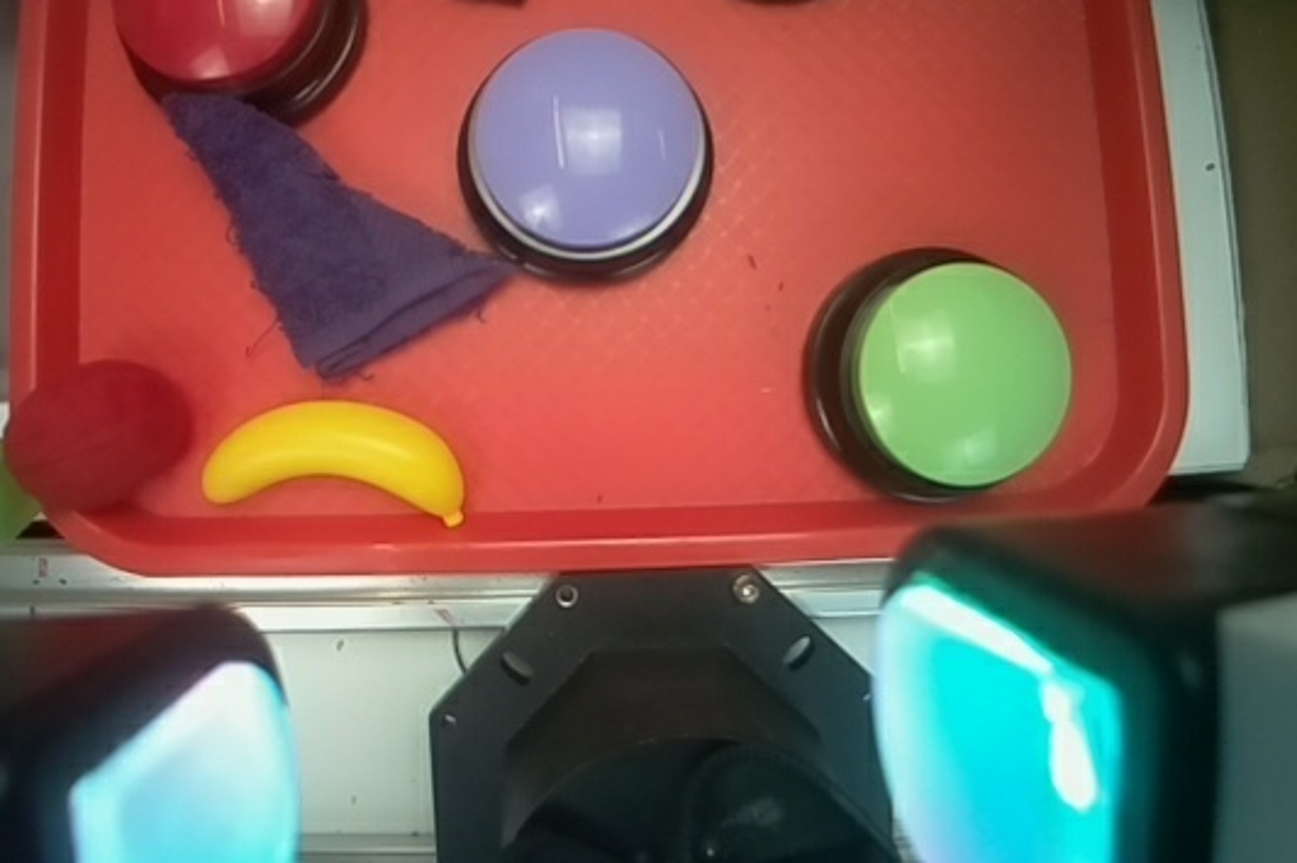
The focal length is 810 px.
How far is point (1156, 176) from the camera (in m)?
0.277
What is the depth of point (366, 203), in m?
0.268
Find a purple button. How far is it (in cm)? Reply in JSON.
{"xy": [583, 137], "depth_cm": 25.0}
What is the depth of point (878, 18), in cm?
29.3
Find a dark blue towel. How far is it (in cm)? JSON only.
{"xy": [315, 245], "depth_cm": 26.7}
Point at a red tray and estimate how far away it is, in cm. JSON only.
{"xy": [1003, 88], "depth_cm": 29.4}
